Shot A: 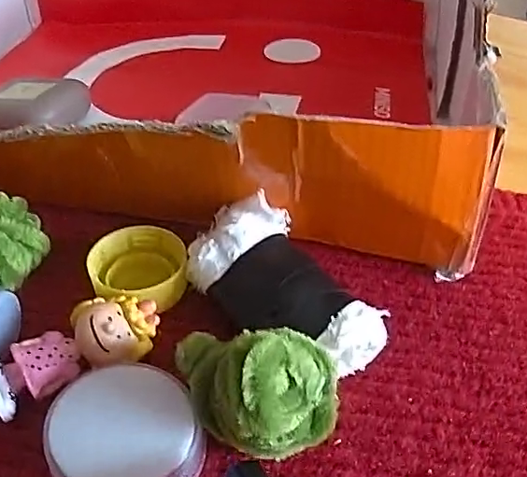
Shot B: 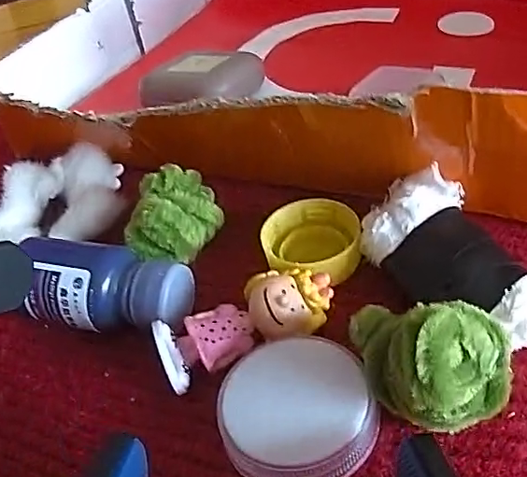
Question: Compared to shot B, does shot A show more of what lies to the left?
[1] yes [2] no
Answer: 2

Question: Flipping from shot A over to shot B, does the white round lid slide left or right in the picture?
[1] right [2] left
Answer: 1

